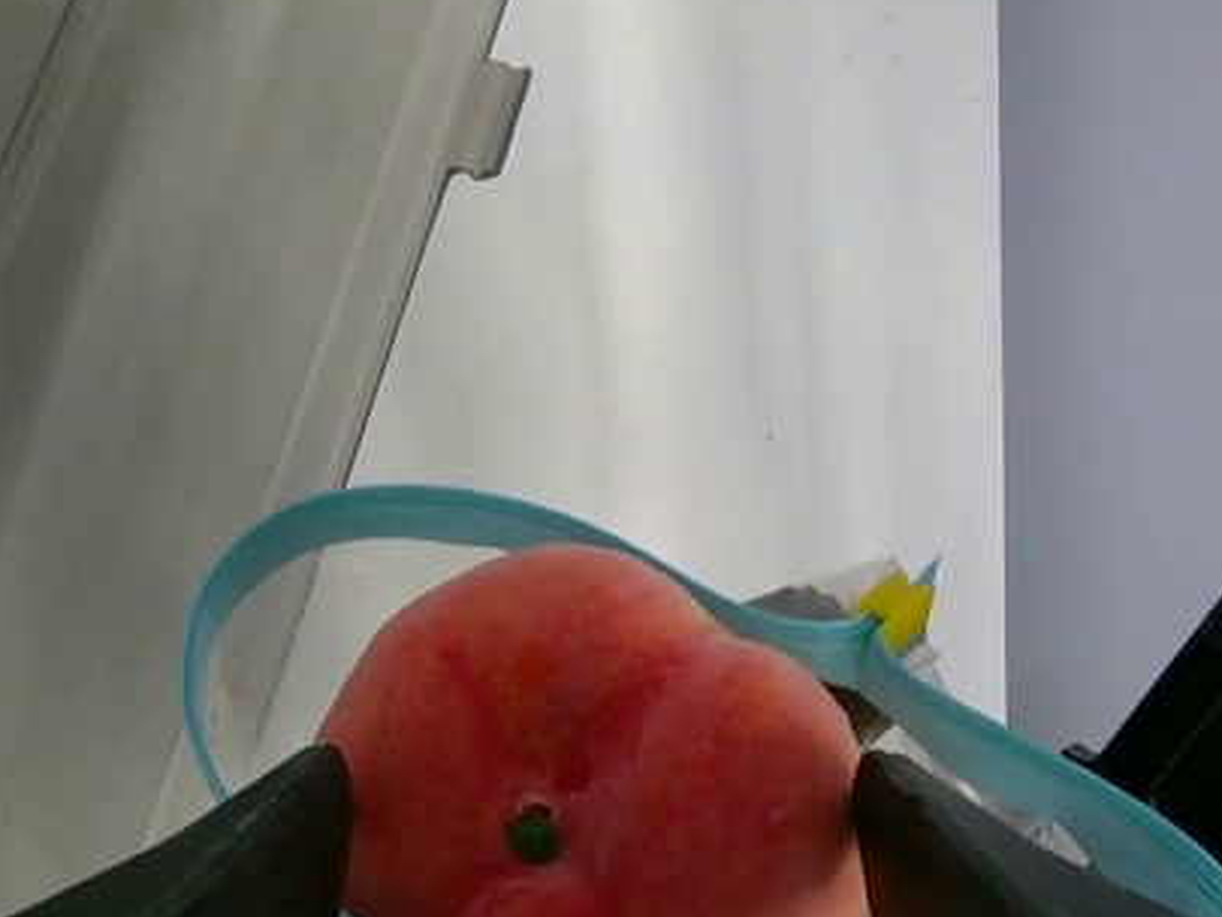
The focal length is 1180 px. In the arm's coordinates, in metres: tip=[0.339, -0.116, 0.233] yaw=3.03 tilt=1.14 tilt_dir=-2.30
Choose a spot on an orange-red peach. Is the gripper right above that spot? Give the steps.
Orange-red peach: pixel (604, 806)
Going straight down, the gripper lands at: (608, 772)
Offset right in the image ≈ -0.008 m
Offset up in the image ≈ -0.002 m
Image right, in the arm's axes = (cos(yaw), sin(yaw)) = (cos(3.03), sin(3.03)) = (-0.994, 0.111)
Image up, in the arm's axes = (-sin(yaw), cos(yaw)) = (-0.111, -0.994)
Move = offset right × image right + offset up × image up = -0.008 × (-0.994, 0.111) + (-0.002) × (-0.111, -0.994) = (0.008, 0.001) m
Target = tip + move = (0.339, -0.116) + (0.008, 0.001) = (0.347, -0.115) m
Distance to move = √(0.008² + 0.001²) = 0.008 m
Lined up (within 0.02 m)? 0.008 < 0.02, so yes
